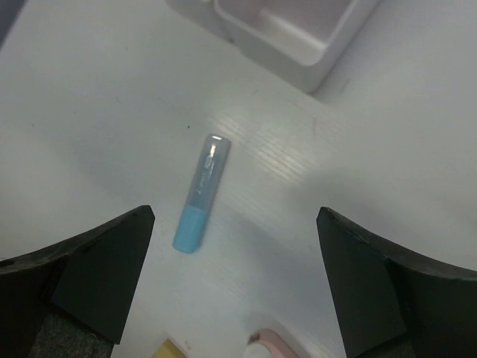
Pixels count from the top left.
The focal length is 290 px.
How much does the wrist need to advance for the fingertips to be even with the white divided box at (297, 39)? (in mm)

That'd be 199 mm.

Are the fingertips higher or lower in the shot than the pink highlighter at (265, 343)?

The fingertips are higher in the shot.

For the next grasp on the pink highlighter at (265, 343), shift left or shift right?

Hmm, right.

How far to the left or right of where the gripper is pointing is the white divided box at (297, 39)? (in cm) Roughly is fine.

Estimate: 5 cm right.

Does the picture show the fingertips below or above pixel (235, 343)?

In the picture, the fingertips are above pixel (235, 343).

